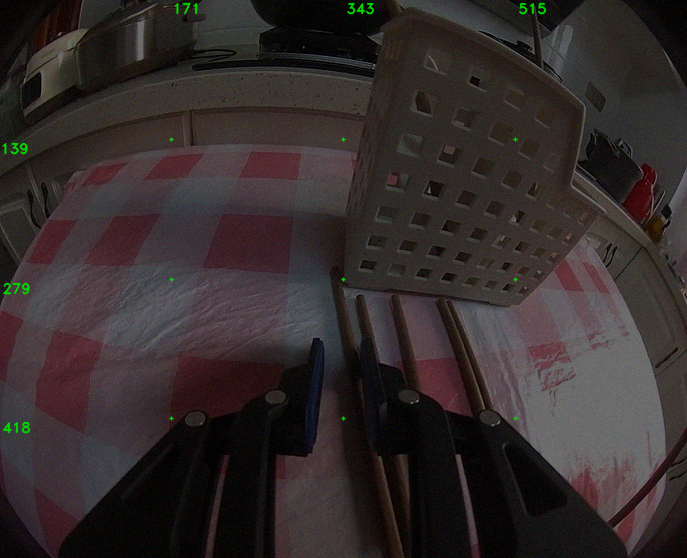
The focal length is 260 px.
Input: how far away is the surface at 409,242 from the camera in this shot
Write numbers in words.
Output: fourteen centimetres
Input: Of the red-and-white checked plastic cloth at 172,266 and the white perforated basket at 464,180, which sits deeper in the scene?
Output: the red-and-white checked plastic cloth
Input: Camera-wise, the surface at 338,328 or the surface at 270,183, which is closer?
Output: the surface at 338,328
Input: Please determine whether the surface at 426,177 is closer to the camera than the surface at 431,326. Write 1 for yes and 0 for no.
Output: 1
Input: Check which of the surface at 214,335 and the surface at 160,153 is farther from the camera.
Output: the surface at 160,153
